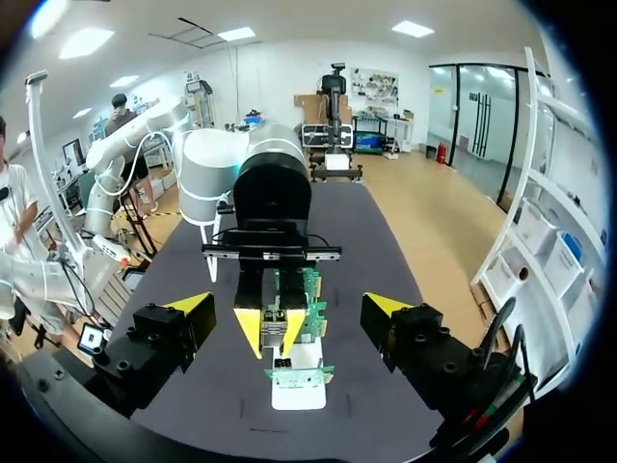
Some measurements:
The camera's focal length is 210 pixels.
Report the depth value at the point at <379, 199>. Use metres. 2.15
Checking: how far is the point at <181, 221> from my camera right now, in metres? 0.64
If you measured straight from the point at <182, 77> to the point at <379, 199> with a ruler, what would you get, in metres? 4.38
